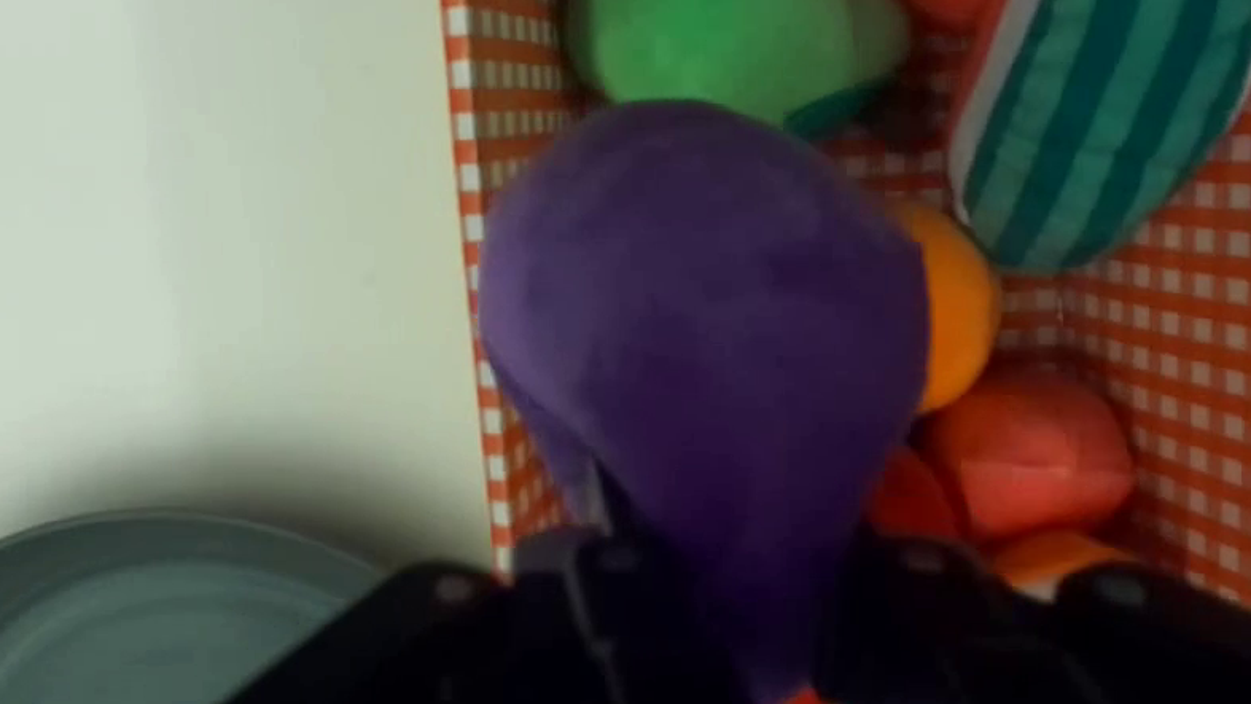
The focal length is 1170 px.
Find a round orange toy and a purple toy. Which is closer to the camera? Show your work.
Round orange toy: pixel (1025, 446), depth: about 29.9 cm
Purple toy: pixel (701, 295), depth: about 14.2 cm
Compare the depths: 14.2 < 29.9
Answer: purple toy
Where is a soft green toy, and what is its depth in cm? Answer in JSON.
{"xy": [728, 11], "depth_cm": 25.8}
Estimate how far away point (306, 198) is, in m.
0.353
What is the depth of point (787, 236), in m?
0.143
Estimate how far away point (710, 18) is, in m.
0.259
